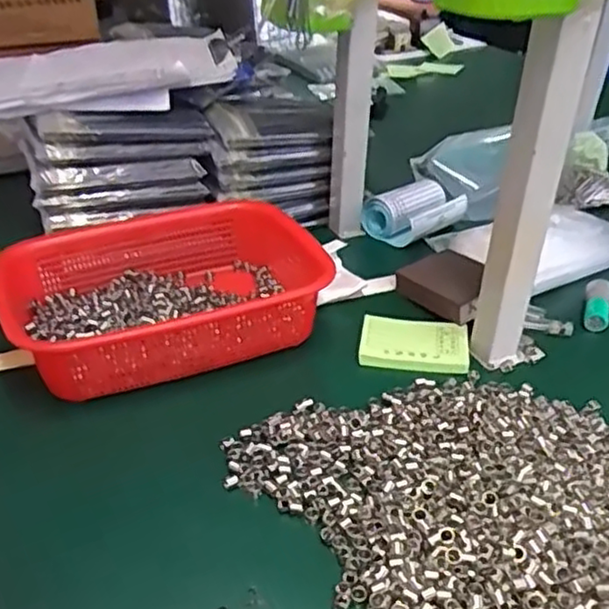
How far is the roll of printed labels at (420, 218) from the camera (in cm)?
80.6
